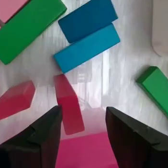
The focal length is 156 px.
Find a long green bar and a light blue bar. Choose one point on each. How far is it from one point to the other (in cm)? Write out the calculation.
Long green bar: pixel (25, 28), depth ~ 16.4 cm
Light blue bar: pixel (86, 48), depth ~ 17.5 cm
Gap across the image ~ 6.8 cm
Depth gap = 17.5 - 16.4 = 1.1 cm
Distance = sqrt(gap across the image**2 + depth gap**2) = sqrt(6.8**2 + 1.1**2) = 6.9 cm
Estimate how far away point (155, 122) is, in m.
0.23
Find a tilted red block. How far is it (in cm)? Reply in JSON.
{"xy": [13, 101], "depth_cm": 13.2}
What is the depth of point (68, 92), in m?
0.12
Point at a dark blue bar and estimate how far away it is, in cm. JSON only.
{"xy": [86, 19], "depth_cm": 17.2}
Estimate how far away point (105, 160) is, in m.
0.16
